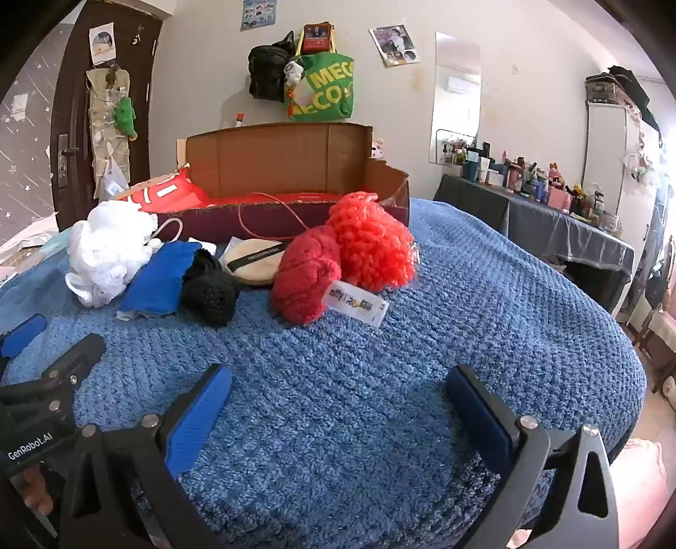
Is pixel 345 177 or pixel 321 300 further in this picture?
pixel 345 177

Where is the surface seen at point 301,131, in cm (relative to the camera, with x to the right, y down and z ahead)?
(-6.5, -28.7, 39.3)

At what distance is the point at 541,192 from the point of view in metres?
1.035

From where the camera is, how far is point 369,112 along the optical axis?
1116mm

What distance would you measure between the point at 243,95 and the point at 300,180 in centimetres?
115.6

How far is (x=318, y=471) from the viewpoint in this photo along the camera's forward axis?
0.070m

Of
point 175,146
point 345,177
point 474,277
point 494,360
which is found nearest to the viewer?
point 494,360

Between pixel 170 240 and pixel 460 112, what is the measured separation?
5.066 feet

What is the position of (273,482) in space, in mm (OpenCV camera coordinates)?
(-21, 61, 65)

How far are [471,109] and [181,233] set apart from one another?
1.581m

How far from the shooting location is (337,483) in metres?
0.067

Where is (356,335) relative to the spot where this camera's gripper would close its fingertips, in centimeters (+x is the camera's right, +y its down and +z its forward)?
(0.8, -1.5, 0.4)

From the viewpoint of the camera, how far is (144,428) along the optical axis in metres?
0.055

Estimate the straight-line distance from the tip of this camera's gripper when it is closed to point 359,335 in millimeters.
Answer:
18

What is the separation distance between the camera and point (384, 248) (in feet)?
0.484

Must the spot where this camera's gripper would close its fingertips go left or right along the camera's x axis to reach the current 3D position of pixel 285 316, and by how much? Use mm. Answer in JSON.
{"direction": "left", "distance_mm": 30}

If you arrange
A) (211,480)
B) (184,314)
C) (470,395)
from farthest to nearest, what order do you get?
(184,314)
(470,395)
(211,480)

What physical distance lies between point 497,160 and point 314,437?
170.2cm

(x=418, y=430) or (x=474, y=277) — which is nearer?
(x=418, y=430)

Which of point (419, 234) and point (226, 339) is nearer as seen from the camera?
point (226, 339)

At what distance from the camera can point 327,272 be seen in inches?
5.22

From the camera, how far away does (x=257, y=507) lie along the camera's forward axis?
5.6cm

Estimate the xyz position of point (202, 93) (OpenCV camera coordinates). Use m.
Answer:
(-0.784, -1.152, 1.003)

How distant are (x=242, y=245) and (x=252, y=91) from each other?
4.306 ft

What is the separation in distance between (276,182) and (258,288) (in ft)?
1.117

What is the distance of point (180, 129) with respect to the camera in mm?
1110

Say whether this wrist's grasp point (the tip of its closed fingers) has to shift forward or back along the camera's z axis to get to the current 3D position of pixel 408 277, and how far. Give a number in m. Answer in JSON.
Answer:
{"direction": "forward", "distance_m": 0.036}
